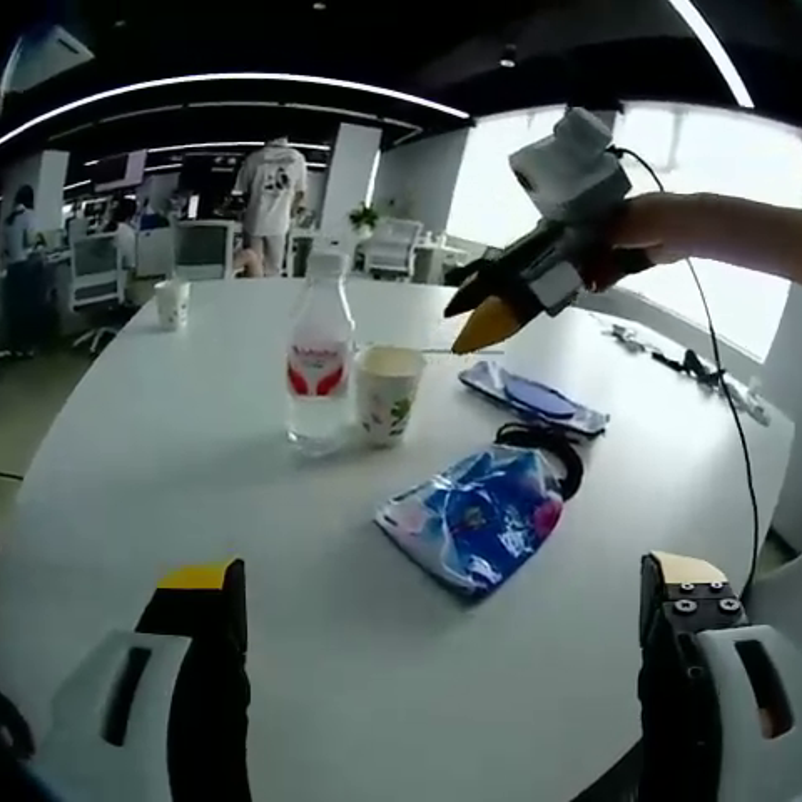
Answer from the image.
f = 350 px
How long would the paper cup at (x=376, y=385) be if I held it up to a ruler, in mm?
97
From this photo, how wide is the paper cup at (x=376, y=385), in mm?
53
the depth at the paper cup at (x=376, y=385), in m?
0.301
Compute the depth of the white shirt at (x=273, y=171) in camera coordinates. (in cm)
186.7
